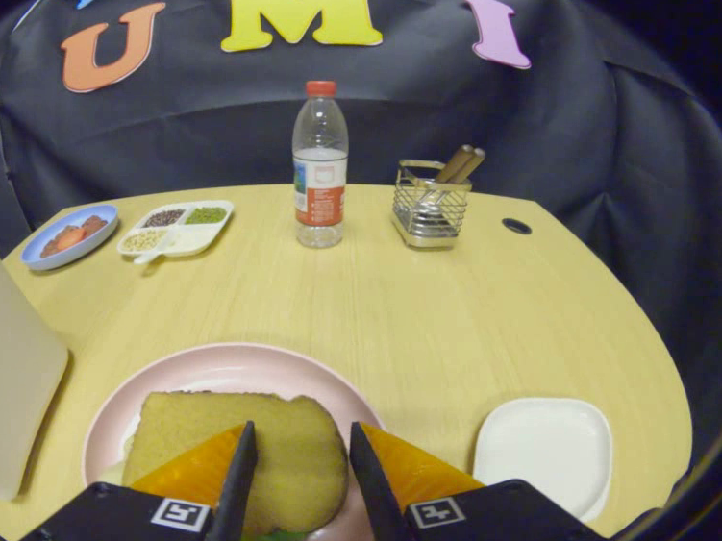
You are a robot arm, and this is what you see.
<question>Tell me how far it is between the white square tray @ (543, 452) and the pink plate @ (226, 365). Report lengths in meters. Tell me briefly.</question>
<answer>About 0.262 metres.</answer>
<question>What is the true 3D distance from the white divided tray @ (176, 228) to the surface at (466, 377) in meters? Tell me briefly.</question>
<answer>That's roughly 0.410 metres.</answer>
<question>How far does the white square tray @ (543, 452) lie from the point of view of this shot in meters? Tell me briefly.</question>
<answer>Close to 0.166 metres.</answer>
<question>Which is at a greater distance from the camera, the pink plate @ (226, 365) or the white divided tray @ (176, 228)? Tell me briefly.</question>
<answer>Looks like the white divided tray.</answer>
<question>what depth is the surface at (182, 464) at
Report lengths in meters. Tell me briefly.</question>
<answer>Estimated at 0.079 metres.</answer>
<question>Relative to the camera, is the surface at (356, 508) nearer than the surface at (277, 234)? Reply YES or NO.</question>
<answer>YES</answer>
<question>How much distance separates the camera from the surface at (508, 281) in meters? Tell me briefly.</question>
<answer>I'd estimate 0.363 metres.</answer>
